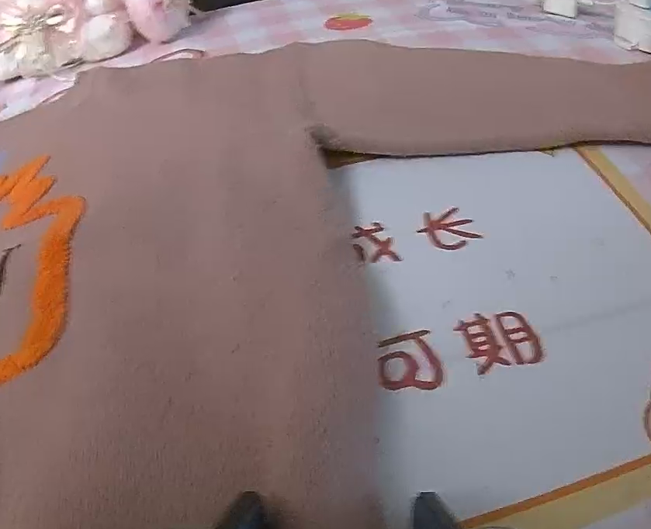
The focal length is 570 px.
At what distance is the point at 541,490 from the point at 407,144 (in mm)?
186

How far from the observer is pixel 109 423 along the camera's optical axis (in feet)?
0.582

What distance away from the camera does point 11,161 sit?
1.114ft

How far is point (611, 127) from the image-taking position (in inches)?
11.50

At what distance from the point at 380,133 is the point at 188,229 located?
0.111 metres

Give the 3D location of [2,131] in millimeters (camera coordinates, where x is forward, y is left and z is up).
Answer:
(380, 239, 110)

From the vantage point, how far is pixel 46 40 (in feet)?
1.429

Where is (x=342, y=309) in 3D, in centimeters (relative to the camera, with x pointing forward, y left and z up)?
(20.9, -0.6, -1.6)

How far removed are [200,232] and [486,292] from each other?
0.407 feet

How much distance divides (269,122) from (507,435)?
214 millimetres

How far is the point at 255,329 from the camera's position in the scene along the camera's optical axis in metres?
0.206

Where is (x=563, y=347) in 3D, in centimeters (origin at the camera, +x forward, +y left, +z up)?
(19.5, -8.6, -2.7)

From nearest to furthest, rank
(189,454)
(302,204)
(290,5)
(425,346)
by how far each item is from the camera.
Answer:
(189,454)
(425,346)
(302,204)
(290,5)

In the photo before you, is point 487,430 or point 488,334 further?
point 488,334

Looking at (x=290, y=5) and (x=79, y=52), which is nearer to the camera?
(x=79, y=52)

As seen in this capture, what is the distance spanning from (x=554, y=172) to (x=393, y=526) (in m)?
0.199

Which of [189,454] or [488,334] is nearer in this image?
[189,454]

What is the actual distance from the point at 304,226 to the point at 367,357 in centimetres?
7.4

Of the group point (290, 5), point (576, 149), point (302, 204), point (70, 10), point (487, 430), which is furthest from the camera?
point (290, 5)

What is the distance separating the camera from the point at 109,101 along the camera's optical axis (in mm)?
370

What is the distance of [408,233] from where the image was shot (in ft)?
0.807

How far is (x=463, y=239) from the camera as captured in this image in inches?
9.45

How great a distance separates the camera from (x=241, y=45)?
43.3cm
